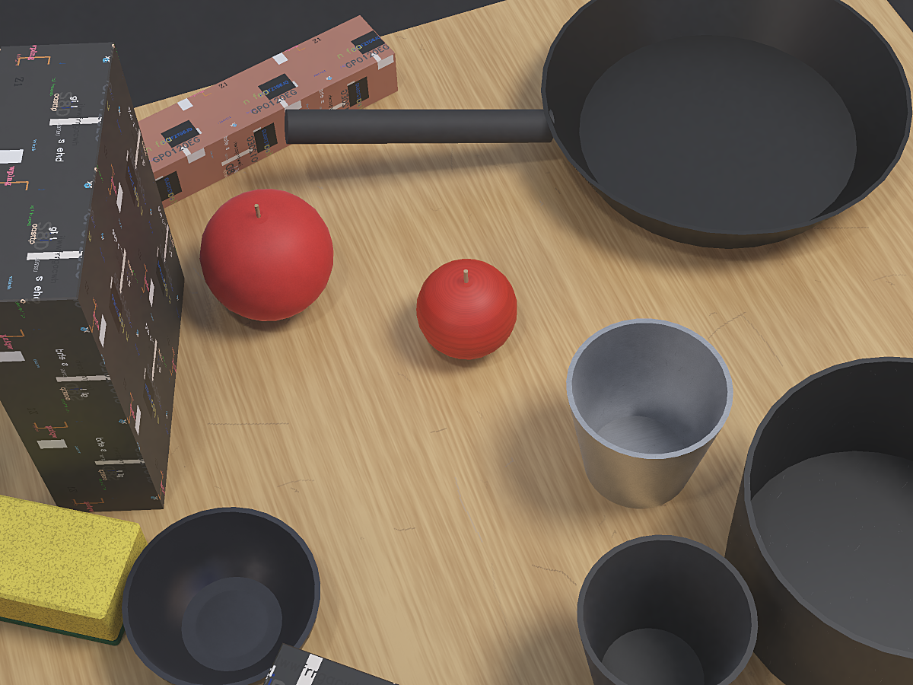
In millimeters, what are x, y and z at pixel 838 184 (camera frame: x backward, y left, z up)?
(-953, -251, 104)

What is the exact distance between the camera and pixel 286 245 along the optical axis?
85.2cm

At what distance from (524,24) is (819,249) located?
0.28 metres

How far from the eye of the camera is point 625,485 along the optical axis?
796 mm

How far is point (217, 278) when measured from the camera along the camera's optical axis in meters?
0.86

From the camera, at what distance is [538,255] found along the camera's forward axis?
930mm

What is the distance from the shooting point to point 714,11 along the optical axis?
1.02 m

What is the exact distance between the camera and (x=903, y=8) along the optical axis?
75.08 inches

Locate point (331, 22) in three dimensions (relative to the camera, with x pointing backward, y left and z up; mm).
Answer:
(-1916, 165, 423)

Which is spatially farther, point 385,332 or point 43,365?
point 385,332

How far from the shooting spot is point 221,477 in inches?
33.26

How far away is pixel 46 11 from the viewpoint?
1940mm

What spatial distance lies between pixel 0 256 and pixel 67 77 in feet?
0.38

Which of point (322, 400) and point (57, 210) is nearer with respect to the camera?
point (57, 210)

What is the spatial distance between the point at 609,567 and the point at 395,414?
194 mm

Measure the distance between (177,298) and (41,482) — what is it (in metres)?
0.14

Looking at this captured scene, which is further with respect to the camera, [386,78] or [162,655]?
[386,78]
